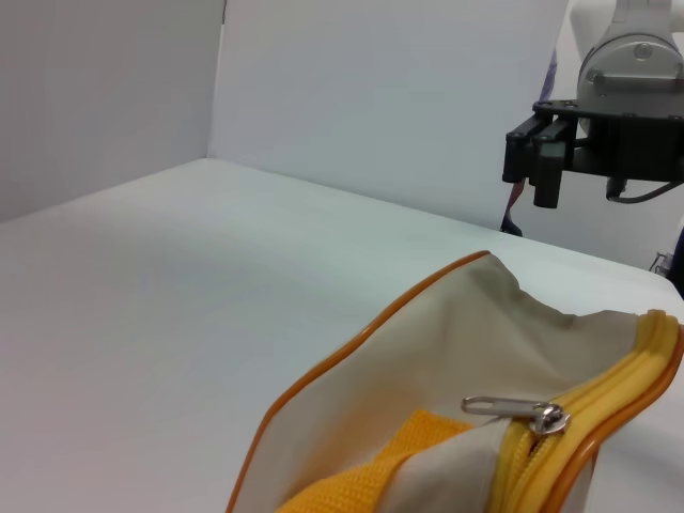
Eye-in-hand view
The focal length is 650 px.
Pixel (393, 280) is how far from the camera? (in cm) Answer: ~59 centimetres
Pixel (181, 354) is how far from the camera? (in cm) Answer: ~41 centimetres
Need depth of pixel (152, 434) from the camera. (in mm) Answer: ~331 millimetres
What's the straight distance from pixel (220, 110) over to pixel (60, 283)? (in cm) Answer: ~47 centimetres
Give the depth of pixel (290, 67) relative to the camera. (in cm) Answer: ~84 centimetres
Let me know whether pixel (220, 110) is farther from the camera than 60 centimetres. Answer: yes
